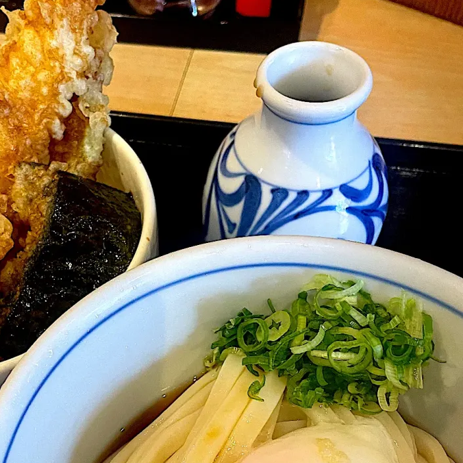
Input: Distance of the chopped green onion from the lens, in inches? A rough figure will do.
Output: 10
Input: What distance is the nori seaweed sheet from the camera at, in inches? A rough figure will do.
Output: 11
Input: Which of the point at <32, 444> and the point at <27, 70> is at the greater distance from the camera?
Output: point at <27, 70>
